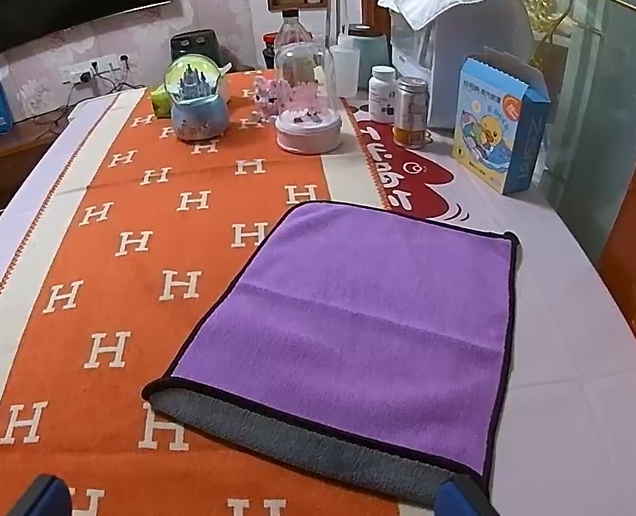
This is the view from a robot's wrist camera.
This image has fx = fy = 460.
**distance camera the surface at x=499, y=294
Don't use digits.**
four hundred sixty-nine millimetres

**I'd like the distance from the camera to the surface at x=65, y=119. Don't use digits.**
two thousand twenty-five millimetres

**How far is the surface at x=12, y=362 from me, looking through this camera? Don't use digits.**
four hundred millimetres

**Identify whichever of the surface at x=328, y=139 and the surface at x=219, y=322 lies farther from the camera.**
the surface at x=328, y=139

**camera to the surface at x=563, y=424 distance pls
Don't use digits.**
three hundred fifty-one millimetres

